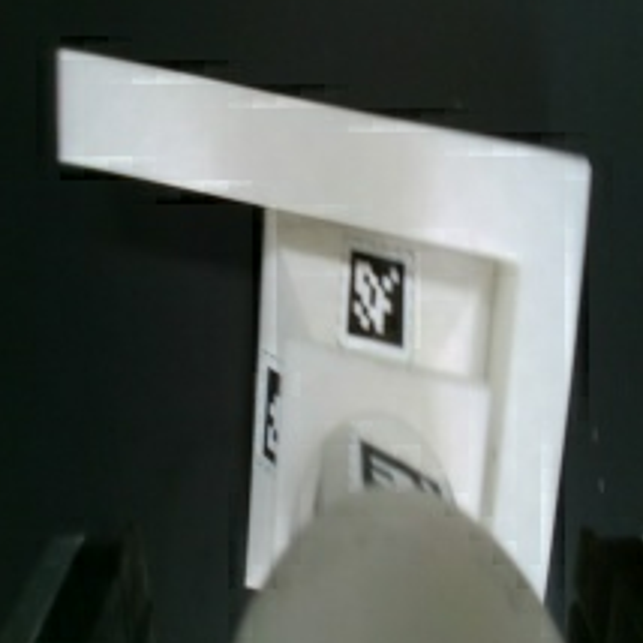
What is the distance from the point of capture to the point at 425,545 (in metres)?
0.067

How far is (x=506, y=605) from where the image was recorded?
2.51 inches

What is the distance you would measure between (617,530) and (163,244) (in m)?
0.193

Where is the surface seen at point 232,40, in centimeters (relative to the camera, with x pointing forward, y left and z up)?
(18.0, 3.3, 6.0)

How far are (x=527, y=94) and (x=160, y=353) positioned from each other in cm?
15.3

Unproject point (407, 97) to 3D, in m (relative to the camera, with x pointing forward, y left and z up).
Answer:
(0.179, -0.032, 0.048)

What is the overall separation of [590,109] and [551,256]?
0.157ft

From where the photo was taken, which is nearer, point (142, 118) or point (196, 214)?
point (142, 118)

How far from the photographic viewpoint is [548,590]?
0.641ft

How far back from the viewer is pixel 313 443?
0.417 ft

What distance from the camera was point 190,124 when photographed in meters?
0.152

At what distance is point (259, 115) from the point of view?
0.497 feet

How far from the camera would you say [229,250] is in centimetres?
18.8

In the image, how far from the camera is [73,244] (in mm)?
190

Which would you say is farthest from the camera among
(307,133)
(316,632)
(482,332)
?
(482,332)

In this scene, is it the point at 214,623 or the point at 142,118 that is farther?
the point at 214,623

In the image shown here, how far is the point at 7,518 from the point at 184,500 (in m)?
0.076

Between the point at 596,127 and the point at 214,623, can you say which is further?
the point at 214,623

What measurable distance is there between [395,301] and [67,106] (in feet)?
0.372

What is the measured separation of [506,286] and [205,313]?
0.372 feet

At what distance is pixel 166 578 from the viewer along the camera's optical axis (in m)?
0.203

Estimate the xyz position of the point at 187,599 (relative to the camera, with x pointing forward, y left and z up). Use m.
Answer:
(0.203, 0.057, -0.066)

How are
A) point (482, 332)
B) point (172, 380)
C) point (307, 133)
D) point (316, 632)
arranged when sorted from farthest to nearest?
point (172, 380) → point (482, 332) → point (307, 133) → point (316, 632)
